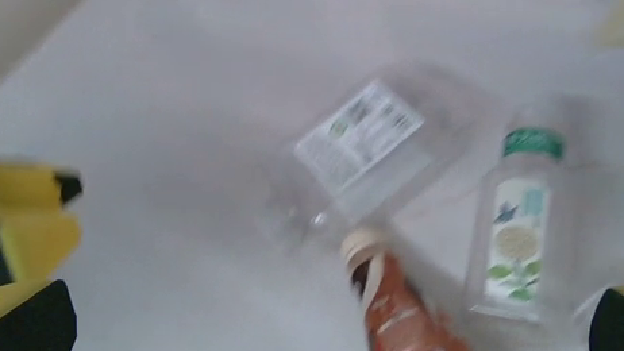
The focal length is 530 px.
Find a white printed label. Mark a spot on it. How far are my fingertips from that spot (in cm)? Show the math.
Where the fingertips would meet: at (331, 308), depth: about 9.4 cm
White printed label: at (376, 119), depth: about 40.3 cm
Forward = object depth - fingertip depth = 40.3 - 9.4 = 30.9 cm
Right of the fingertips: about 3.8 cm
Down from the fingertips: about -3.3 cm
Distance = sqrt(forward^2 + right^2 + down^2) = sqrt(30.9^2 + 3.8^2 + (-3.3)^2) = 31.3 cm
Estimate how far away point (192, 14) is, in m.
0.648
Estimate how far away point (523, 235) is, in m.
0.310
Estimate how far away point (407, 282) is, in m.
0.342
